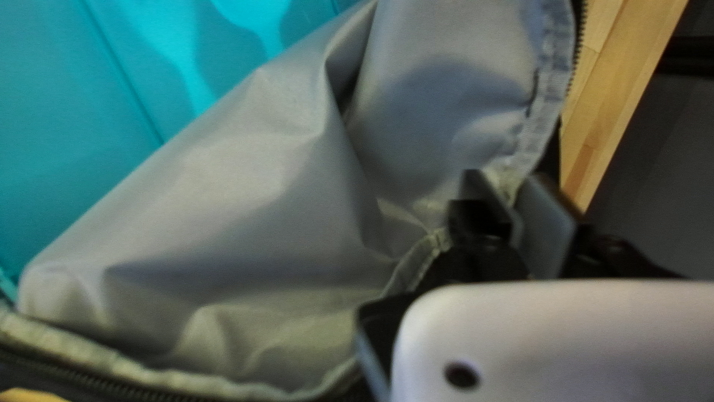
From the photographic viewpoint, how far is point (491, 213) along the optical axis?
13.6cm

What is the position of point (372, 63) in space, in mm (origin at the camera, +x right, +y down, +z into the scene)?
(10, -55, 163)

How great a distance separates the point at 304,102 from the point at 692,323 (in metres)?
0.133

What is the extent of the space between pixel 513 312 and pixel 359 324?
0.040 meters

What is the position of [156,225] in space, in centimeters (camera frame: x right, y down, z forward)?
(-7.0, 1.1, 14.2)

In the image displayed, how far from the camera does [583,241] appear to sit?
0.409ft

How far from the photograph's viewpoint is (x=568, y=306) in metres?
0.082

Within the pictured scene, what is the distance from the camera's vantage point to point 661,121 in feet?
1.475

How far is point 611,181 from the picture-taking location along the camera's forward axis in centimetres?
48.1

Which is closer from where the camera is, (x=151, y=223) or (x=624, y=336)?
(x=624, y=336)

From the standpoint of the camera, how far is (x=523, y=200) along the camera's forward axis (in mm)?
160

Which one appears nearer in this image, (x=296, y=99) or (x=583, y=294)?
(x=583, y=294)

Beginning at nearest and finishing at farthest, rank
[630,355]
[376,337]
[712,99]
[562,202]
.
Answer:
[630,355], [376,337], [562,202], [712,99]

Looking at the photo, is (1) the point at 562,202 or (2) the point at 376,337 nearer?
(2) the point at 376,337

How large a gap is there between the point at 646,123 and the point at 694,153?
0.203 feet

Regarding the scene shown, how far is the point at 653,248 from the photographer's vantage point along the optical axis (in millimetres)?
432

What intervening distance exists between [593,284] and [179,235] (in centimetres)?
13.0

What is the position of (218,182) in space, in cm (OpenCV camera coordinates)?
(-5.0, -0.5, 14.9)

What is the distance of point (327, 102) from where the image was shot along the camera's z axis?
0.157m

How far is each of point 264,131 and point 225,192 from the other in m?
0.028

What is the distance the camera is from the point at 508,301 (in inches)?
3.36

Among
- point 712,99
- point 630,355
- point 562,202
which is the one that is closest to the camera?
point 630,355

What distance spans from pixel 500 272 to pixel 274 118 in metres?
0.100
